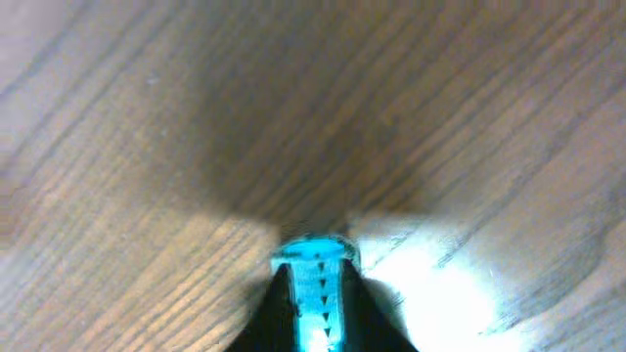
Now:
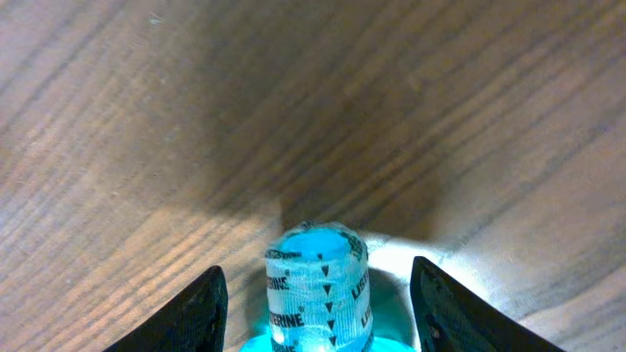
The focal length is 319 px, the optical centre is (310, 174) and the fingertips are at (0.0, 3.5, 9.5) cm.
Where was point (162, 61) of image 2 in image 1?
[162, 115]
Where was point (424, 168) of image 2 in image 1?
[403, 196]
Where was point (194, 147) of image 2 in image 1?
[194, 189]
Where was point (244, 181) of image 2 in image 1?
[241, 216]
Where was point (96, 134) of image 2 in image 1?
[105, 183]
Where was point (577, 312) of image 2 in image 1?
[559, 318]
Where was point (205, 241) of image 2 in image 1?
[210, 274]
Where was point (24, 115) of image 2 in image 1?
[40, 171]
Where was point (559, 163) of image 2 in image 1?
[524, 181]
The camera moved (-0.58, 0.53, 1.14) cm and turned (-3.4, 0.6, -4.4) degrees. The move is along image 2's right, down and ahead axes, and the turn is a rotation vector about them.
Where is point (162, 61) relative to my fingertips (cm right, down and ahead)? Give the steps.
Same point in image 1: (162, 115)
Lens distortion: small
Without the rotation = (162, 115) rotated by (3.4, -0.6, 4.4) degrees = (162, 83)
Parallax in y = 83 − 61 = 22 px
Pixels from centre = 83 − 174 = -91 px
Depth = (focal length × move down − pixels from centre × move ahead) / parallax = (319 × 0.53 − (-91) × 1.14) / 22 = (169.07 − (-103.74)) / 22 = 272.81 / 22 = 12.4 cm
Right of the camera = (x − centre x) × depth / focal length = (162 − 310) × 12.4 / 319 = -5.8 cm
Down from the camera = (y − centre y) × depth / focal length = (61 − 174) × 12.4 / 319 = -4.4 cm
From the fingertips = (right, down, depth) − fingertips = (-5.8, -4.4, 12.4) − (0.0, 3.5, 9.5) = (-5.8, -7.9, 2.9) cm
If I closed now, would that point be between the fingertips? no
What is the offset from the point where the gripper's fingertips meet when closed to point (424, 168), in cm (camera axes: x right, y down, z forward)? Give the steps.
Same point in image 1: (403, 196)
Lens distortion: small
Without the rotation = (403, 196) rotated by (3.4, -0.6, 4.4) degrees = (398, 184)
Parallax in x = 398 − 424 = -26 px
Pixels from centre = 398 − 310 = 88 px
Depth = (focal length × move right − pixels from centre × move ahead) / parallax = (319 × (-0.58) − 88 × 1.14) / (-26) = (-185.02 − 100.32) / (-26) = -285.34 / (-26) = 11.0 cm
Right of the camera = (x − centre x) × depth / focal length = (424 − 310) × 11.0 / 319 = 3.9 cm
Down from the camera = (y − centre y) × depth / focal length = (168 − 174) × 11.0 / 319 = -0.2 cm
From the fingertips = (right, down, depth) − fingertips = (3.9, -0.2, 11.0) − (0.0, 3.5, 9.5) = (3.9, -3.7, 1.5) cm
If I closed now, would that point be between the fingertips? no
